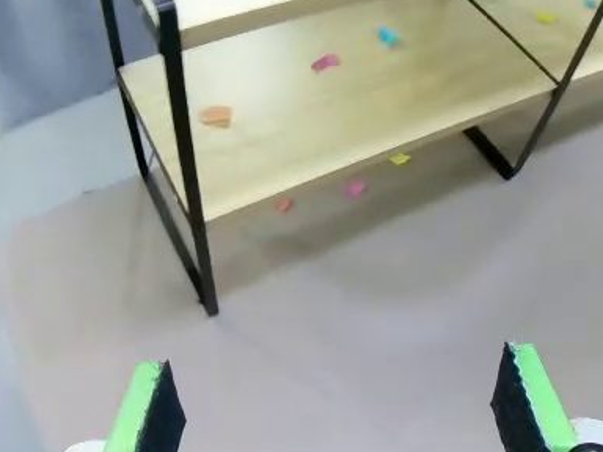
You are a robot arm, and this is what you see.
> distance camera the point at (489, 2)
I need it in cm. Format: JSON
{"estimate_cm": 62.1}
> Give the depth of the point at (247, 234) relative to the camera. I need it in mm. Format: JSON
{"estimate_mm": 614}
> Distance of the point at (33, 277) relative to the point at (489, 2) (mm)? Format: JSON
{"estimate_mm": 606}
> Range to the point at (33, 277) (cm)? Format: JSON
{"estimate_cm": 56.5}
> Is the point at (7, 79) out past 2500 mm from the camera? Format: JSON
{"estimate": false}
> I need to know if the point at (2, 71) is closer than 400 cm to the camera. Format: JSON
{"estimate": true}
